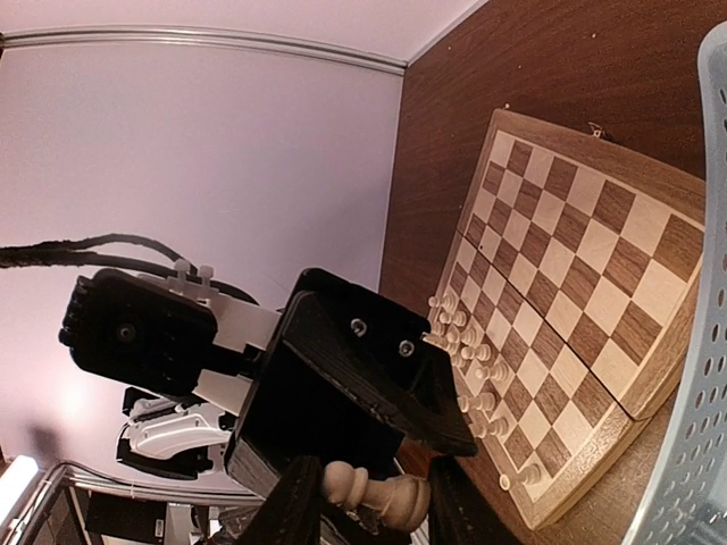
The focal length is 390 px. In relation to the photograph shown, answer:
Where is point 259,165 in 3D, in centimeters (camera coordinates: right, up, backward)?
(-21.4, 20.4, -71.6)

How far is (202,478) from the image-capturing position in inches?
29.77

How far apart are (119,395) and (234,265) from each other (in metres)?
0.400

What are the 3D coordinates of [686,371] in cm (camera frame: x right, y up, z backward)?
(12.9, -4.2, -11.6)

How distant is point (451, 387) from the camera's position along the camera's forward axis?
12.7 cm

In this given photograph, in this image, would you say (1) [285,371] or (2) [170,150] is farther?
(2) [170,150]

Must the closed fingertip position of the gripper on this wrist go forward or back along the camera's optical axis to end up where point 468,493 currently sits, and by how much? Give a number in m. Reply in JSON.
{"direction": "back", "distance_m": 0.021}

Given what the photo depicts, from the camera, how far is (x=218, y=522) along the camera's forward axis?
3.014ft

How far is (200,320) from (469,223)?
0.331 meters

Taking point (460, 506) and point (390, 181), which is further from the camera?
point (390, 181)

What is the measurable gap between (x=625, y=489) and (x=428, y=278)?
0.389 meters

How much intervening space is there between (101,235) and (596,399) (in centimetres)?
81.6

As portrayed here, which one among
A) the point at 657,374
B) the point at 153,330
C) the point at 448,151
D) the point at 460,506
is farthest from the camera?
the point at 448,151

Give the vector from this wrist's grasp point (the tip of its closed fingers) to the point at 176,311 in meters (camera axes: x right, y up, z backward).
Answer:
(-0.068, 0.040, -0.029)

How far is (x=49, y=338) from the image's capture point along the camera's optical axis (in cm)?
62.4

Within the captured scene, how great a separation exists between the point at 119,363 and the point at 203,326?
1.34 inches

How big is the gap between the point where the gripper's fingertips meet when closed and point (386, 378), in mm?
28

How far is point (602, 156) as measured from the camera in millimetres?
233

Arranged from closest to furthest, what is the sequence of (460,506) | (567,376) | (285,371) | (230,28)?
(460,506) → (285,371) → (567,376) → (230,28)

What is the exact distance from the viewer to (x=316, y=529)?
7.8 cm

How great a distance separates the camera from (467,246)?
1.331 ft

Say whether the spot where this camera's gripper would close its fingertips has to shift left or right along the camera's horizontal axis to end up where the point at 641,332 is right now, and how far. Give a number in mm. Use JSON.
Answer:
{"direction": "right", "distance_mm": 165}

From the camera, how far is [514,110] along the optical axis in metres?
0.374

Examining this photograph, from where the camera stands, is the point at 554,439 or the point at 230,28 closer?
the point at 554,439

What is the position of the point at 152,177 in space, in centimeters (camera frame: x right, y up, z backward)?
(-42.0, 17.9, -65.5)

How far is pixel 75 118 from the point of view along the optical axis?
584 mm

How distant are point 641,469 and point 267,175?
729 mm
